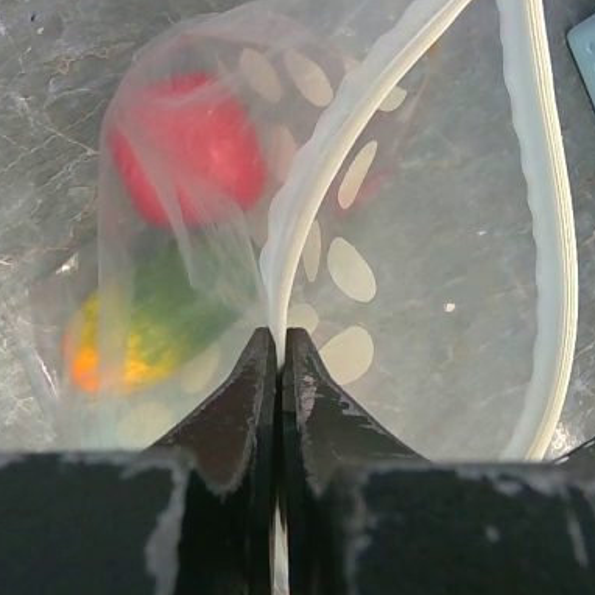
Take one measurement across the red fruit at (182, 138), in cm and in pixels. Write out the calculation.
True size ≈ 8.1 cm
Endpoints: (164, 81), (208, 220)
Size in pixels = √((208 − 164)² + (220 − 81)²) = 146 px
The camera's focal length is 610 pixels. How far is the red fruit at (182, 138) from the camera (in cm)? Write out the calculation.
Distance = focal length × true size / size in pixels = 610 × 8.1 / 146 = 33.8 cm
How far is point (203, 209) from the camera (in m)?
0.354
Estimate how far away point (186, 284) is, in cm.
36.0
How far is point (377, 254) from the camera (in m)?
0.395
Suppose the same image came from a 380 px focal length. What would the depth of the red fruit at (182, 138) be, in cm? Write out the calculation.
Distance = focal length × true size / size in pixels = 380 × 8.1 / 146 = 21.1 cm
